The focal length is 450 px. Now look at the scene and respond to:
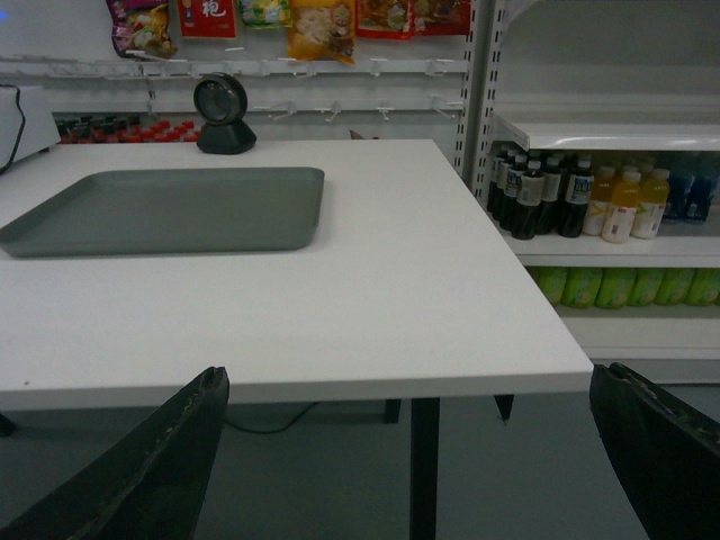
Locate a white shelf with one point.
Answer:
(608, 136)

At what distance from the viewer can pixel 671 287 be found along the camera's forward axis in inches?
53.55

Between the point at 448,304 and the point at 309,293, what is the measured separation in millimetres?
124

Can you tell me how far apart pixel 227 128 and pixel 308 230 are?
39.9cm

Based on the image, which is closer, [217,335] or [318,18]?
[217,335]

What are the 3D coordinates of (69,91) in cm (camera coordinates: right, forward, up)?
(-83.3, 125.3, 52.6)

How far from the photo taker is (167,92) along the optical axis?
4.132ft

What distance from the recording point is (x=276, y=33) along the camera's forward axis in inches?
46.79

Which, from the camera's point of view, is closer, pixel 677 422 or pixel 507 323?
pixel 677 422

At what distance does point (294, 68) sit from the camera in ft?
4.002

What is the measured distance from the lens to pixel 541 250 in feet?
3.817

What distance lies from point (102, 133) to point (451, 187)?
0.974m

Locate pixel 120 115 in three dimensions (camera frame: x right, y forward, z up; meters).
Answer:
(-0.704, 1.282, 0.470)

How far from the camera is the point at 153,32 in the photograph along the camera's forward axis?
1129 millimetres

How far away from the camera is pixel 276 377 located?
311mm

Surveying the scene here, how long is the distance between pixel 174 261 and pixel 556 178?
1023 mm

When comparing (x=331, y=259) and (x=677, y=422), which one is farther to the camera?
(x=331, y=259)

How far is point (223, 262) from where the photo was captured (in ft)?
1.514
